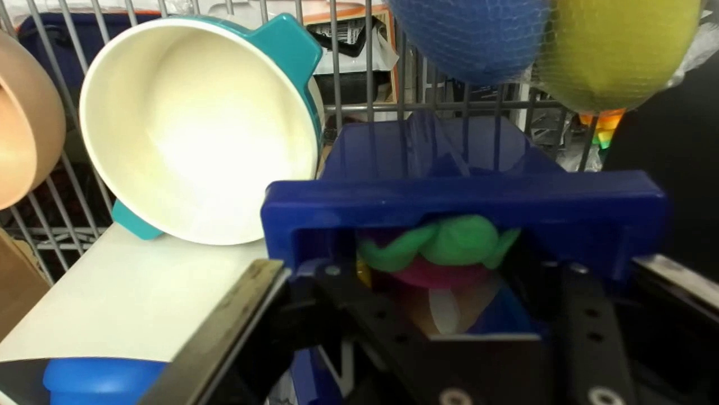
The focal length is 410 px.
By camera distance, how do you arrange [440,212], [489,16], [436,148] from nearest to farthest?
[440,212]
[489,16]
[436,148]

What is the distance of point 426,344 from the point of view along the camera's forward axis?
0.272 ft

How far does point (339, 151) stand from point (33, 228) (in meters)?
0.28

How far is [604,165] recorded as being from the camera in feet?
0.85

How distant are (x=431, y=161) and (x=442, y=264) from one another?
0.06 meters

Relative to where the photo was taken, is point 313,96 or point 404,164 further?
point 313,96

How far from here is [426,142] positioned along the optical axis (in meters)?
0.21

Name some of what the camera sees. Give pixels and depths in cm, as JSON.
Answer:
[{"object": "radish toy", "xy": [458, 248], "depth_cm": 14.1}, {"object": "blue bin", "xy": [393, 198], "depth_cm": 13.9}]

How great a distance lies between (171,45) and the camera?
237mm

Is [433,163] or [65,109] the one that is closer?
[433,163]

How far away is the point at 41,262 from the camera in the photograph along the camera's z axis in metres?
0.34

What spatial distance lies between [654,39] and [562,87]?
0.130ft

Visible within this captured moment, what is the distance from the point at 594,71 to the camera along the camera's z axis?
0.19 m

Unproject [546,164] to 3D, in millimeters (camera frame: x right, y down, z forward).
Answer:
(82, -17, 179)

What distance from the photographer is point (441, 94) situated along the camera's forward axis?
257mm

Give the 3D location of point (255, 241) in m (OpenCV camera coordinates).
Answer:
(-0.063, 0.024, 0.252)

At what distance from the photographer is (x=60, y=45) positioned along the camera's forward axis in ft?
0.85

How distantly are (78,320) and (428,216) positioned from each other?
186 millimetres
